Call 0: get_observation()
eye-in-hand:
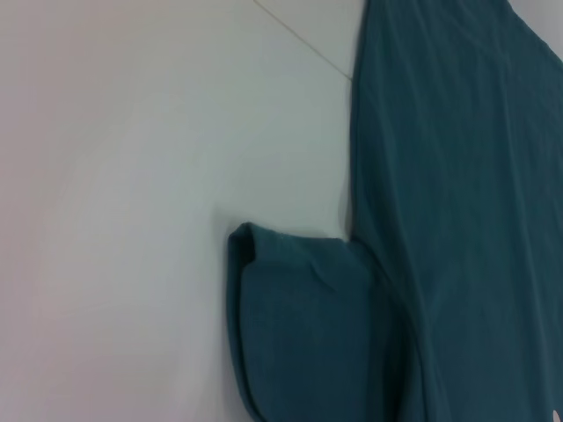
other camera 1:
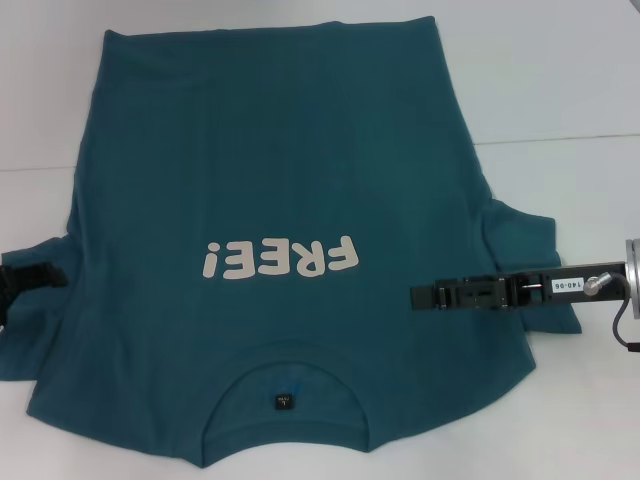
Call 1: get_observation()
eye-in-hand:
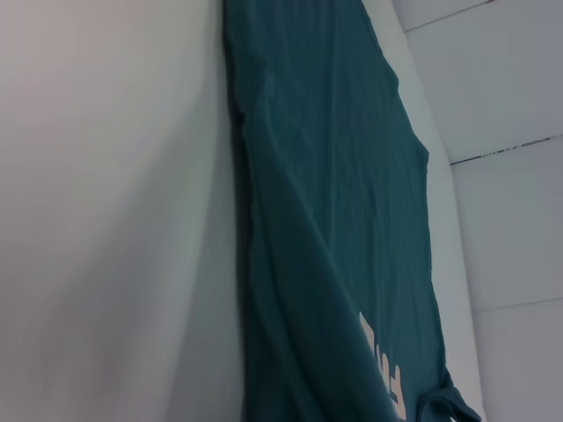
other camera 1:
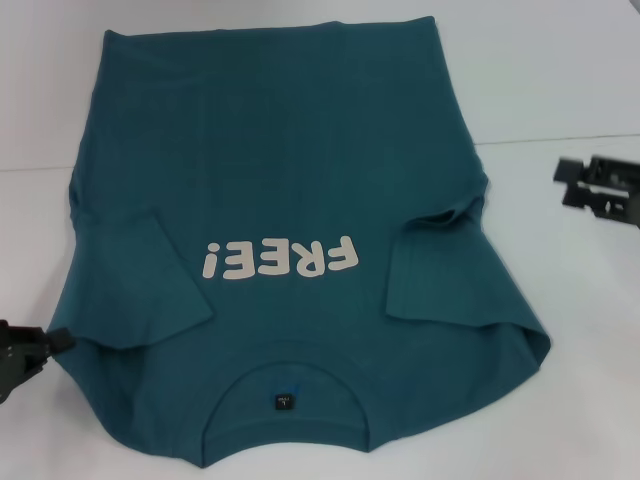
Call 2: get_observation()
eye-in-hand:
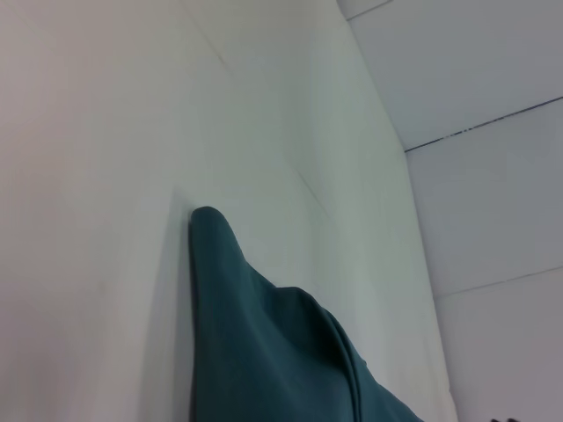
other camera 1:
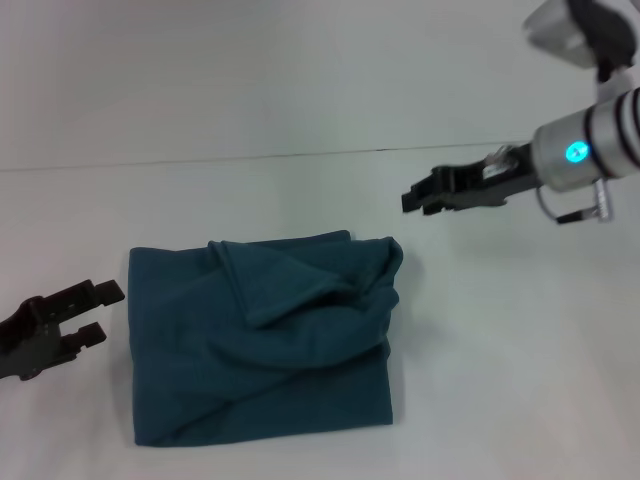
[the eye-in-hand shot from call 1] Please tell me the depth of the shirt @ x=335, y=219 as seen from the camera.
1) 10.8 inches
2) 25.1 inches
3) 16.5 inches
3)
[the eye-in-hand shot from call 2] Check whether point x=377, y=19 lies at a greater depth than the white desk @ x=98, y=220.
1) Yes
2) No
1)
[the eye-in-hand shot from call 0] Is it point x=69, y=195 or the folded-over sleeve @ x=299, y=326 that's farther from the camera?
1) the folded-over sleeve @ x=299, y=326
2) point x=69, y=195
1)
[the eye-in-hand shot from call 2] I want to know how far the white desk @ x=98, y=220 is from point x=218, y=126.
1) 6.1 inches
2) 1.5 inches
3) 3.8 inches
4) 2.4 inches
1)
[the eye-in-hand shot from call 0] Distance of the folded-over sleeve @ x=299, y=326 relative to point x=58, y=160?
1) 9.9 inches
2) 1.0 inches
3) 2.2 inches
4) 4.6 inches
4)
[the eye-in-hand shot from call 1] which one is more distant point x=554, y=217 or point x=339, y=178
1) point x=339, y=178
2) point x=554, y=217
2)
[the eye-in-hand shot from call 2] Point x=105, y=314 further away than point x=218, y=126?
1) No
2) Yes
1)
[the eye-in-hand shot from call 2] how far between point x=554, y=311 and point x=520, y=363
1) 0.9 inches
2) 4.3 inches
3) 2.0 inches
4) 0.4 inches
2)
